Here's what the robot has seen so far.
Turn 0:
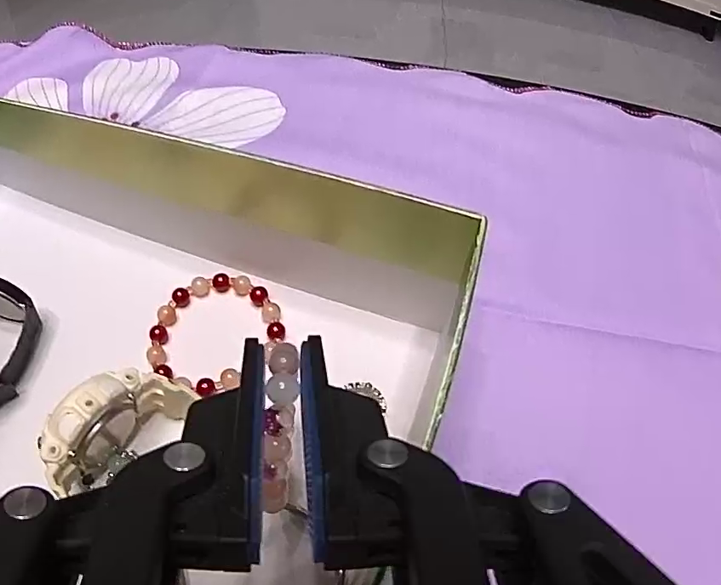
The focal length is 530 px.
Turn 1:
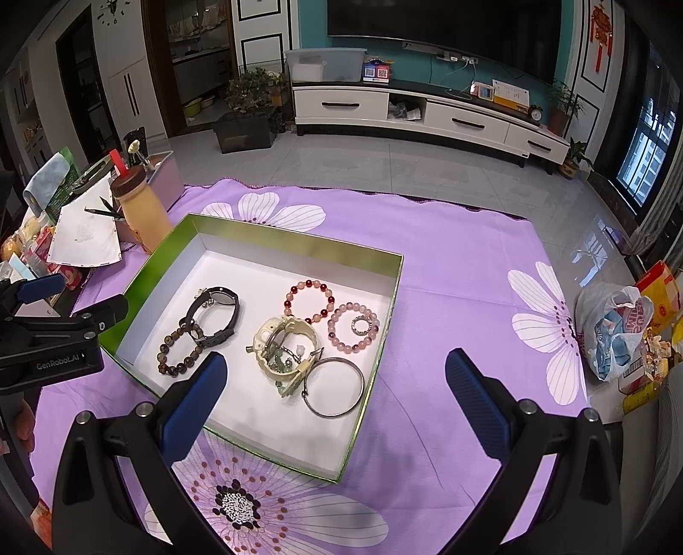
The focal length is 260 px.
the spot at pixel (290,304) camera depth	296 mm
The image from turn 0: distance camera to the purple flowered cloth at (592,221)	271 mm
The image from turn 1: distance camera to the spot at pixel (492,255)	347 mm
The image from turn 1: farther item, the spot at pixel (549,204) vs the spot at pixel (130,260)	the spot at pixel (549,204)
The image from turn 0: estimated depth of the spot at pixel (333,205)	181 mm
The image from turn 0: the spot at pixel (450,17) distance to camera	1301 mm
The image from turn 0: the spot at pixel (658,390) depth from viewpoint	214 mm
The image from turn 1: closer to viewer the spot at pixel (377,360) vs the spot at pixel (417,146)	the spot at pixel (377,360)
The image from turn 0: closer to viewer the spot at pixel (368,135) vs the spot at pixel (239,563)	the spot at pixel (239,563)
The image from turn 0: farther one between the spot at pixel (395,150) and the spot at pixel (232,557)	the spot at pixel (395,150)
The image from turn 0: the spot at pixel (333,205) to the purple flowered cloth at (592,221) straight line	166 mm
